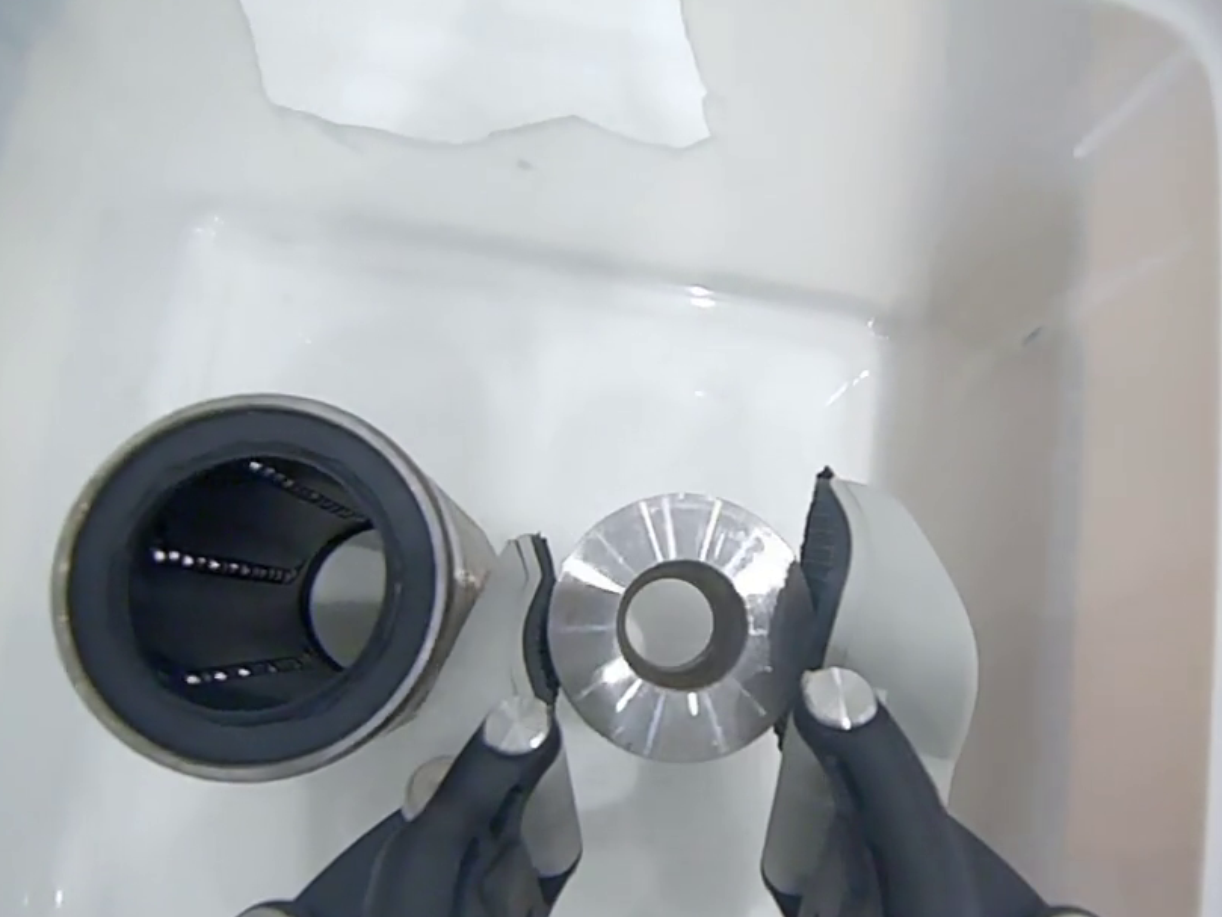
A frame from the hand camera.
**How wide must the gripper open to fit around the large bearing at (253, 589)?**
2.0 inches

**Distance of the large bearing at (253, 589) from the lens?**
5.1 inches

